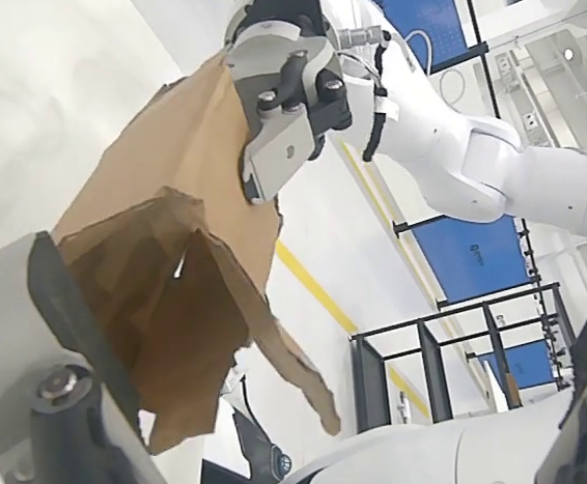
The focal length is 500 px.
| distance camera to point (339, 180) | 3.3 m |
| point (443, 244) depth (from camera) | 4.2 m |
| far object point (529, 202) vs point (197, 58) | point (197, 58) |
